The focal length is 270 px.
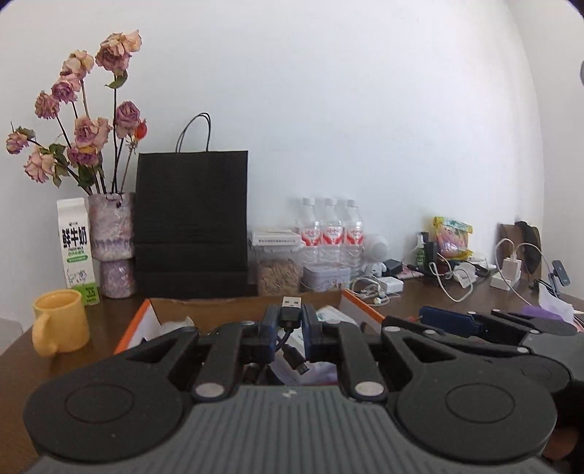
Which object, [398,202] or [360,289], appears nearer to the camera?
[360,289]

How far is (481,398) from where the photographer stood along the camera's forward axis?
0.046m

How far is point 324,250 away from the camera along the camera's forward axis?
700 mm

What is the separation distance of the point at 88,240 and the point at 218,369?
1.891 feet

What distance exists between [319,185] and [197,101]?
15.79 inches

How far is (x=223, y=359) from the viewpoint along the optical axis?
2.85 inches

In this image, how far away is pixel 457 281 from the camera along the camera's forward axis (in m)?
0.718

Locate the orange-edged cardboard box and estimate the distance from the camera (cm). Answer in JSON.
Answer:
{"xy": [133, 325], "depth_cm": 29.5}

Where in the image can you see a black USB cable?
(290,307)

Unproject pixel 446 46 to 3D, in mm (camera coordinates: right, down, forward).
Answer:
(644, -816, 763)

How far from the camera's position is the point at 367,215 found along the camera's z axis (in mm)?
776

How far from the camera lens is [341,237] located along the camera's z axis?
71.1 cm

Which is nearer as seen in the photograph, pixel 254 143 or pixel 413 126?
pixel 254 143

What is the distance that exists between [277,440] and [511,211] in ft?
4.667

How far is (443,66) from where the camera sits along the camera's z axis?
771 millimetres

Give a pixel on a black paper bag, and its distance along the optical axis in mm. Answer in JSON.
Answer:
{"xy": [192, 219], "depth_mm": 555}

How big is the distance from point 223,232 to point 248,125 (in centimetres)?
29.5

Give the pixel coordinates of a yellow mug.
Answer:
(60, 321)

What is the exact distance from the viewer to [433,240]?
2.756ft

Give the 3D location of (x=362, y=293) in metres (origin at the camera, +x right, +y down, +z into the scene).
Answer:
(0.176, 0.121, 0.641)

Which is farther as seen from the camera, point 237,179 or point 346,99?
point 346,99
